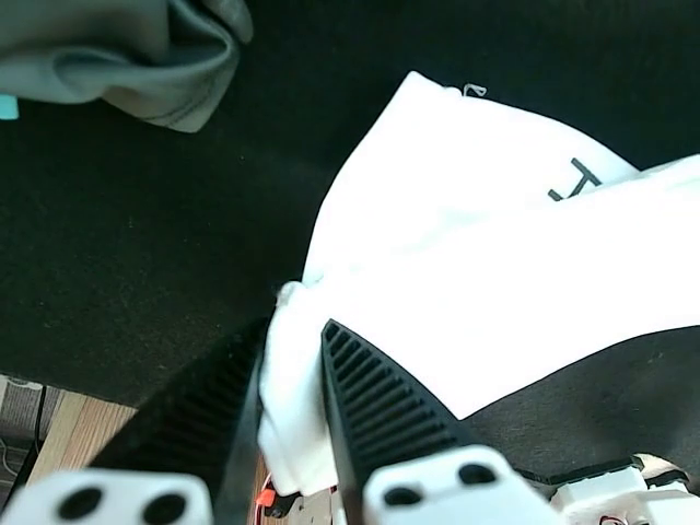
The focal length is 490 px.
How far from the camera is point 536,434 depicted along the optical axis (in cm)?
26.5

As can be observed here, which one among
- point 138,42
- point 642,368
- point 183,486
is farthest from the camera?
point 642,368

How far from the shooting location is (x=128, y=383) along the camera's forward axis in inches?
9.17

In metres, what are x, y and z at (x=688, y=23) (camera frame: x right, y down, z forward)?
(0.118, -0.083, 0.170)

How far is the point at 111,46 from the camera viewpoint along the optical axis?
16.1cm

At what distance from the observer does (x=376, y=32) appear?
0.546 feet

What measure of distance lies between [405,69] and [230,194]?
8.0 cm

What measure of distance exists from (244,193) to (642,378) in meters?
0.215

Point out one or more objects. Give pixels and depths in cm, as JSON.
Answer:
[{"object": "grey shirt", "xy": [121, 56], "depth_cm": 16.2}]

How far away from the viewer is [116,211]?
0.632ft

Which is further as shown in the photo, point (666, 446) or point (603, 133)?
point (666, 446)

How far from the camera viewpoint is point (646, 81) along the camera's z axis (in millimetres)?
179

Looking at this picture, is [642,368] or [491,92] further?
[642,368]

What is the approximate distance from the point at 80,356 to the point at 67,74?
124 millimetres

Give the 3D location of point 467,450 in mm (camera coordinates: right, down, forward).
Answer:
(19, 31, 82)

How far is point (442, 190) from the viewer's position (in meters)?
0.168

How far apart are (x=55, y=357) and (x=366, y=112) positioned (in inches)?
6.87

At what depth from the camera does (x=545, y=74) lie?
0.176 meters
